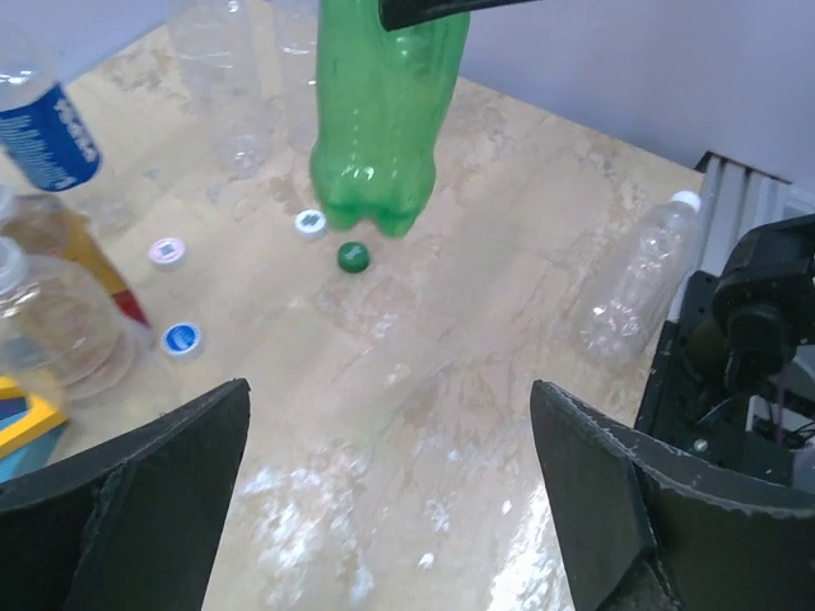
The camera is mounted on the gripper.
If the picture were reflected across its vertical centre line, is the white cap @ (x=310, y=223) then to the left or right of the bottle @ (x=620, y=308)?
right
In this photo, which edge of the white cap @ (x=310, y=223) faces toward the bottle @ (x=620, y=308): left or right?
right
